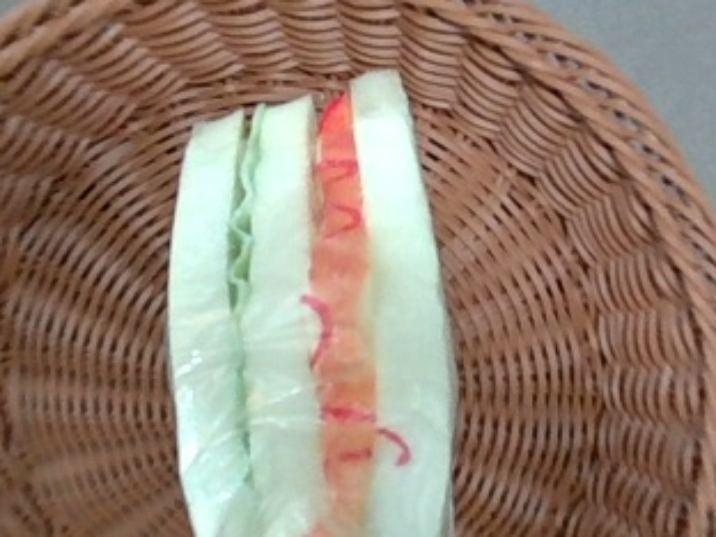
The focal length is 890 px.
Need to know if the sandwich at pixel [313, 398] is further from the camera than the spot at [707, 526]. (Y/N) N
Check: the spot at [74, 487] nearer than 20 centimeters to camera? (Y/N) N
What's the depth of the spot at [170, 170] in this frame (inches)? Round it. ~12 inches
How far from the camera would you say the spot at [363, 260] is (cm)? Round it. ~15 centimeters
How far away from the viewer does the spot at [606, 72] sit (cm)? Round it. ~26 centimeters
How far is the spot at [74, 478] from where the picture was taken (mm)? ~329 millimeters
